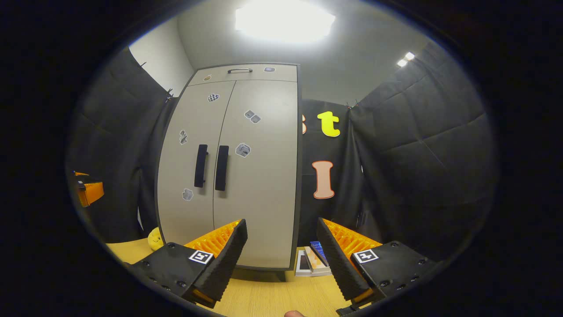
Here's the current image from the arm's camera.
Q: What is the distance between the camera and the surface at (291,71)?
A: Roughly 50.6cm.
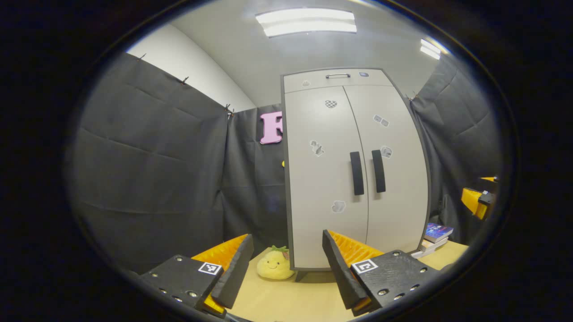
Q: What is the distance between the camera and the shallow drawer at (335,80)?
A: Roughly 52.2cm.
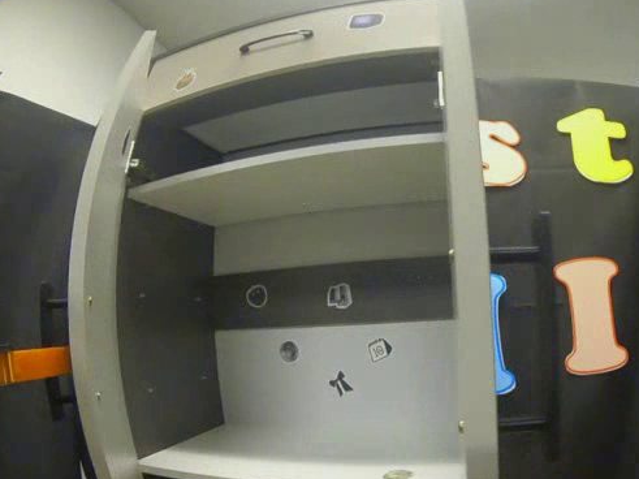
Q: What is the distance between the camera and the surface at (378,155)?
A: Roughly 52.1cm.
